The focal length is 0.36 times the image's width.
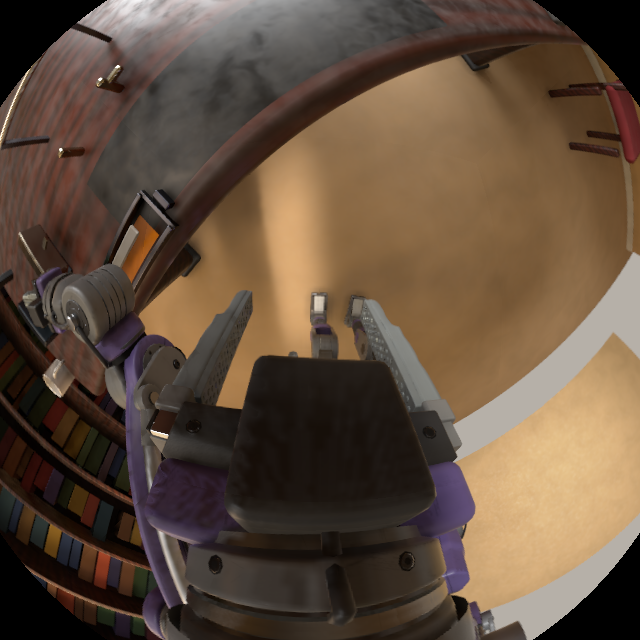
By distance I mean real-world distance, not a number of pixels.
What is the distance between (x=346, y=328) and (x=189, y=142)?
118.2 centimetres

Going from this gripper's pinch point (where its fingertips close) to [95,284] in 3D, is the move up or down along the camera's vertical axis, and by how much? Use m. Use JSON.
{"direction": "up", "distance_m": 0.023}

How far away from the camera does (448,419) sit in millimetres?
73

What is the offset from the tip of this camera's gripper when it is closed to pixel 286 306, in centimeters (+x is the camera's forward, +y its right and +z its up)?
(103.6, -16.7, 6.0)

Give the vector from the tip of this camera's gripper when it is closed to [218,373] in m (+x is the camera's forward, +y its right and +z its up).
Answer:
(-0.075, -0.036, -0.034)

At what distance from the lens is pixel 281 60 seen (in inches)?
5.31

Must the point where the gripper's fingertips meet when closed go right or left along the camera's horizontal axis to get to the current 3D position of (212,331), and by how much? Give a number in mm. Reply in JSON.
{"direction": "left", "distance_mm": 46}

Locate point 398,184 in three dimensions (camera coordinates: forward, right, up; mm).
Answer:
(884, 355, 614)

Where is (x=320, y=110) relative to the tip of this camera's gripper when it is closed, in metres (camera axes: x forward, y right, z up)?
(0.017, 0.009, 0.225)

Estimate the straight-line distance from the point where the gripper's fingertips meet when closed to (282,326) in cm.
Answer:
112.1

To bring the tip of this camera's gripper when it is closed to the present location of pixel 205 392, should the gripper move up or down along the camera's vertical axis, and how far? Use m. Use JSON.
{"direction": "down", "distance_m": 0.039}

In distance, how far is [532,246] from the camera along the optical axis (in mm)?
1019

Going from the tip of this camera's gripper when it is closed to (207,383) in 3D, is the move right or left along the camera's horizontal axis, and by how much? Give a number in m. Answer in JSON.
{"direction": "left", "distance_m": 0.035}

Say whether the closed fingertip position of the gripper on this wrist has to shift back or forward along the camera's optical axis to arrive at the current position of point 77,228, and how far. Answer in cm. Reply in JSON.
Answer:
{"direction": "forward", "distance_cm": 3.6}

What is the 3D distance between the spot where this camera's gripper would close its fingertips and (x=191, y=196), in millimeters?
204

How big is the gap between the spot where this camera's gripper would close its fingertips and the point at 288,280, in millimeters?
986

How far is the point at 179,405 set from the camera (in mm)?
64

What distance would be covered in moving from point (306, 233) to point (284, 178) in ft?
0.897

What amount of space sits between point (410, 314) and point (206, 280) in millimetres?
1138

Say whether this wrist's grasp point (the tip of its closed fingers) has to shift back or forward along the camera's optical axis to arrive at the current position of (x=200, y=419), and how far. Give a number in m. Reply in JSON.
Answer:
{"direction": "back", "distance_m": 0.114}
